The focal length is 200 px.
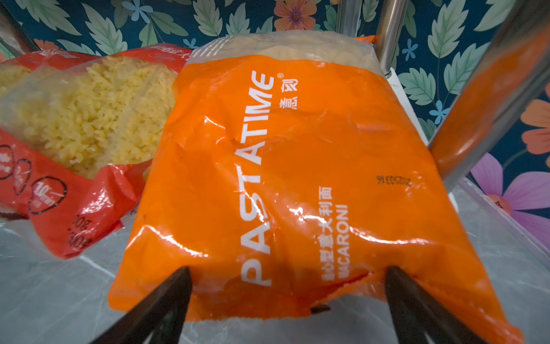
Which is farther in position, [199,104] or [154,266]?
[199,104]

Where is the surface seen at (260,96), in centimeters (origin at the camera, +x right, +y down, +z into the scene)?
(-0.9, -5.0, 13.8)

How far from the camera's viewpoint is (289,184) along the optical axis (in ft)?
0.342

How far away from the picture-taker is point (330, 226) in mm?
94

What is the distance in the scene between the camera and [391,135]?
0.376 feet

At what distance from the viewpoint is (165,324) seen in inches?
3.11

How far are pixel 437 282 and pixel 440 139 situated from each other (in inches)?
2.79

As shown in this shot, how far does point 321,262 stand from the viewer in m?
0.091

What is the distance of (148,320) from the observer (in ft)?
0.225

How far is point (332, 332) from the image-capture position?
150 mm

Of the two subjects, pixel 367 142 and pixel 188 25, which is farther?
pixel 188 25

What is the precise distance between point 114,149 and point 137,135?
1.7cm

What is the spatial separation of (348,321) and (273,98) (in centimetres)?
16.4

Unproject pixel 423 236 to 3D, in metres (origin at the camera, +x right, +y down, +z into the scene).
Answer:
(0.067, 0.027, 0.087)

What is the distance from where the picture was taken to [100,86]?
17.8cm

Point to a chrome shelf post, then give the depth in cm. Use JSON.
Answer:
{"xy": [390, 27], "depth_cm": 19.0}

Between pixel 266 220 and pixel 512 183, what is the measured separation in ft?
0.926

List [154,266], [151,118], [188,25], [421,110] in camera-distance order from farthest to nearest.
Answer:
[188,25]
[421,110]
[151,118]
[154,266]
